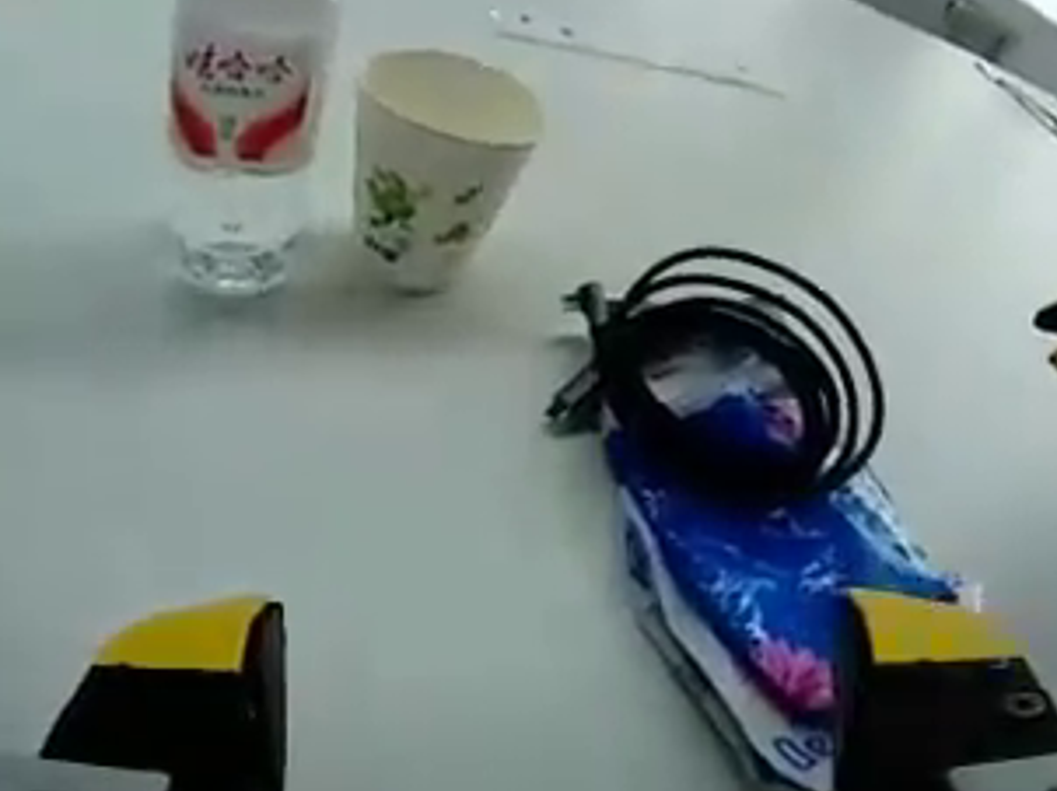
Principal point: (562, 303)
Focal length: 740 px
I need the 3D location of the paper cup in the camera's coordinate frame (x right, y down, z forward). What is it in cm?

(-3.9, -4.1, 25.4)

